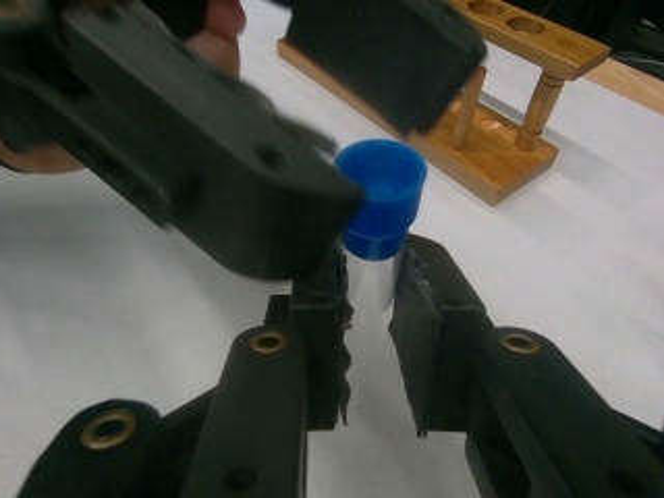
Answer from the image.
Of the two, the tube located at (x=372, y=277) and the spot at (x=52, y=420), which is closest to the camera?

tube located at (x=372, y=277)

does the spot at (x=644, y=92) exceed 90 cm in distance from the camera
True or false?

False.

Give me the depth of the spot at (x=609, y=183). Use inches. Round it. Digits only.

12

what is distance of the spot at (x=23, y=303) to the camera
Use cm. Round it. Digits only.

23

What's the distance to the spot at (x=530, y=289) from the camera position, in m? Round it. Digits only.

0.25

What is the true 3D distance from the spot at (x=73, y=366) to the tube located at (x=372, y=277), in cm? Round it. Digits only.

19

